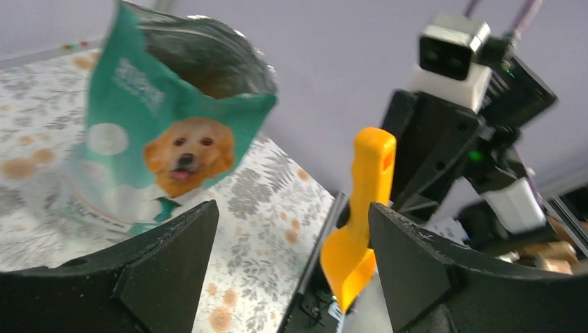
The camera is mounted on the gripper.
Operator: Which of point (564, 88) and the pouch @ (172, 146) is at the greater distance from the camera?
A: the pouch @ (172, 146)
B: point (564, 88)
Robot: B
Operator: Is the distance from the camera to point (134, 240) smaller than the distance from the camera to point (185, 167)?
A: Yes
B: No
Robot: A
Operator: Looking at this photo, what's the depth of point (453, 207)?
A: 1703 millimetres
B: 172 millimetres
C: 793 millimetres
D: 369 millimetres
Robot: C
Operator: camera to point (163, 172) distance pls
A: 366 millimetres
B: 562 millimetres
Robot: A
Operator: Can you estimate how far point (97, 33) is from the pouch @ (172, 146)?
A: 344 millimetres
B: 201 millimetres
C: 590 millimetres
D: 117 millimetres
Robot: C
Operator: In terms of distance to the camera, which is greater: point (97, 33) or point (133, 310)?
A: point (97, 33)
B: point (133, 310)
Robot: A
